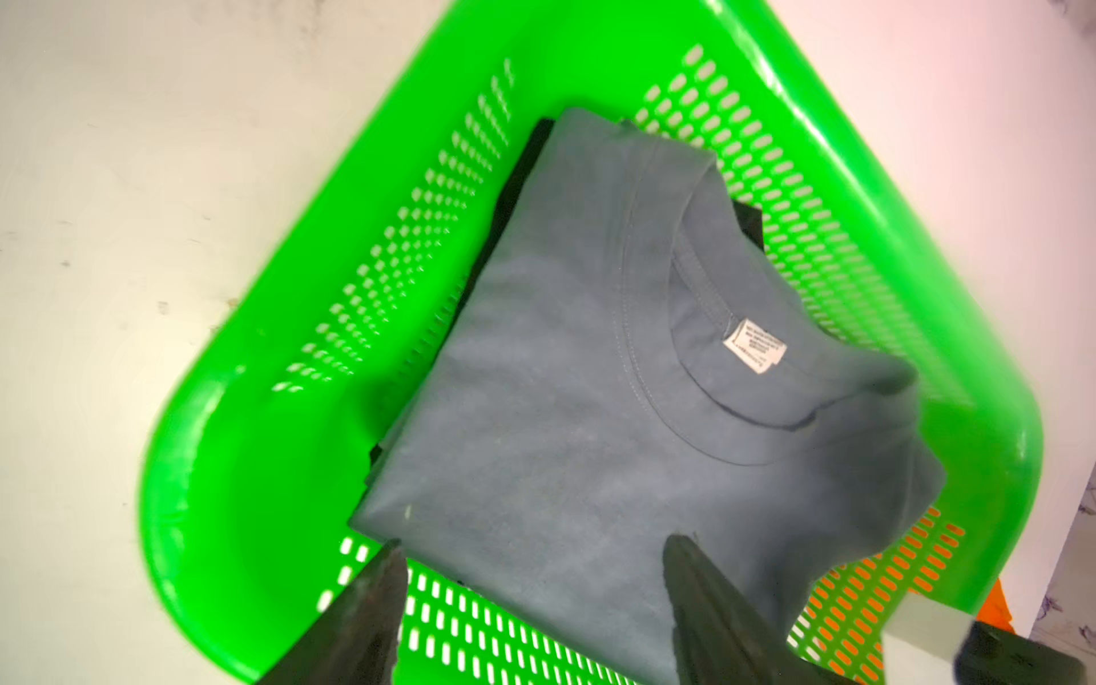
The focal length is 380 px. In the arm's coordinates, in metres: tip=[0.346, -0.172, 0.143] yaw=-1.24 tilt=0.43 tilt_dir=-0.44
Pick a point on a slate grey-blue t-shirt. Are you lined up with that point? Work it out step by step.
Slate grey-blue t-shirt: at (641, 401)
Where the gripper would land: (487, 427)
Error right in the picture ≈ 0.074 m
Error up in the picture ≈ 0.005 m
Picture right, in the arm's axes = (cos(yaw), sin(yaw)) = (cos(-1.24), sin(-1.24)) = (0.325, -0.946)
Picture up, in the arm's axes = (-sin(yaw), cos(yaw)) = (0.946, 0.325)
Move = error right × picture right + error up × picture up = 0.074 × (0.325, -0.946) + 0.005 × (0.946, 0.325) = (0.029, -0.068) m
New position = tip + move = (0.346, -0.172) + (0.029, -0.068) = (0.375, -0.240) m
Length of the move = √(0.029² + (-0.068)²) = 0.074 m
Lined up (within 0.02 m)? 0.074 ≥ 0.02, so no
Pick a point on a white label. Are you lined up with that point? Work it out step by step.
White label: at (759, 348)
Where the gripper would land: (487, 427)
Error right in the picture ≈ 0.135 m
Error up in the picture ≈ 0.028 m
Picture right, in the arm's axes = (cos(yaw), sin(yaw)) = (cos(-1.24), sin(-1.24)) = (0.325, -0.946)
Picture up, in the arm's axes = (-sin(yaw), cos(yaw)) = (0.946, 0.325)
Move = error right × picture right + error up × picture up = 0.135 × (0.325, -0.946) + 0.028 × (0.946, 0.325) = (0.070, -0.119) m
New position = tip + move = (0.346, -0.172) + (0.070, -0.119) = (0.416, -0.291) m
Length of the move = √(0.070² + (-0.119)²) = 0.138 m
Lined up (within 0.02 m)? 0.138 ≥ 0.02, so no
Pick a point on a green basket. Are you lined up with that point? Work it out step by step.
Green basket: at (302, 381)
Where the gripper would land: (487, 427)
Error right in the picture ≈ -0.066 m
Error up in the picture ≈ 0.029 m
Picture right, in the arm's axes = (cos(yaw), sin(yaw)) = (cos(-1.24), sin(-1.24)) = (0.325, -0.946)
Picture up, in the arm's axes = (-sin(yaw), cos(yaw)) = (0.946, 0.325)
Move = error right × picture right + error up × picture up = -0.066 × (0.325, -0.946) + 0.029 × (0.946, 0.325) = (0.006, 0.072) m
New position = tip + move = (0.346, -0.172) + (0.006, 0.072) = (0.352, -0.100) m
Length of the move = √(0.006² + 0.072²) = 0.072 m
Lined up (within 0.02 m)? 0.072 ≥ 0.02, so no
